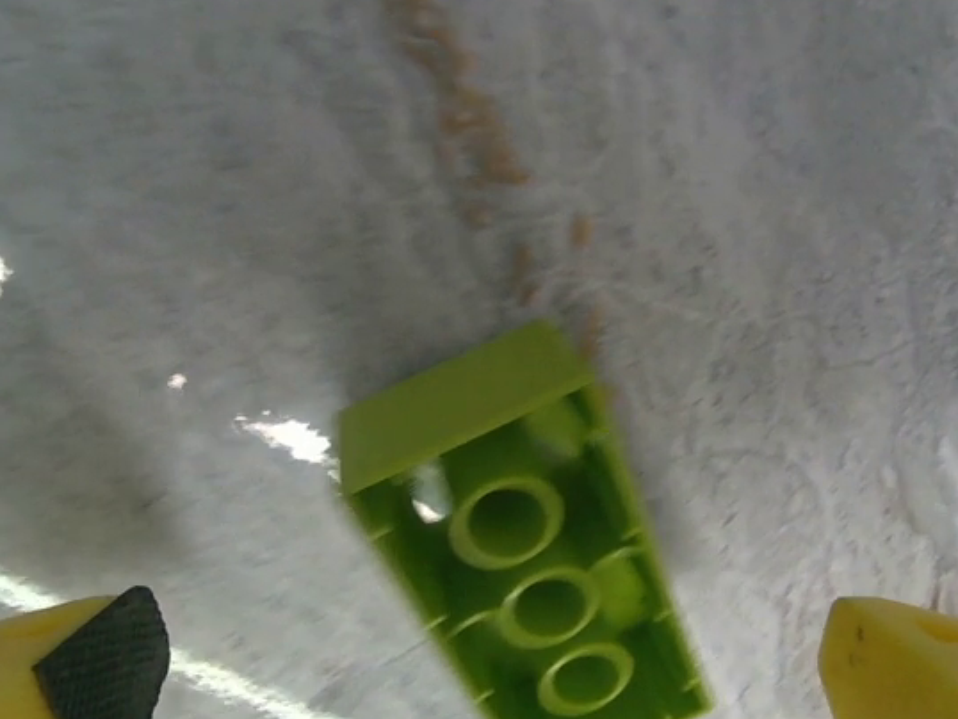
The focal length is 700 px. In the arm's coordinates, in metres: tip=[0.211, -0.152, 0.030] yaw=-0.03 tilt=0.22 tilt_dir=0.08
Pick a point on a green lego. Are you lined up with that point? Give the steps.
Green lego: at (488, 486)
Going straight down, the gripper lands at: (484, 633)
Gap right in the image ≈ 0.000 m
Gap up in the image ≈ 0.024 m
Image right, in the arm's axes = (cos(yaw), sin(yaw)) = (cos(-0.03), sin(-0.03)) = (1.000, -0.030)
Image up, in the arm's axes = (-sin(yaw), cos(yaw)) = (0.030, 1.000)
Move = gap right * image right + gap up * image up = 0.000 * (1.000, -0.030) + 0.024 * (0.030, 1.000) = (0.001, 0.024) m
New position = tip + move = (0.211, -0.152) + (0.001, 0.024) = (0.212, -0.128) m
Length of the move = sqrt(0.001^2 + 0.024^2) = 0.024 m
Lined up (within 0.02 m)? 0.024 >= 0.02, so no
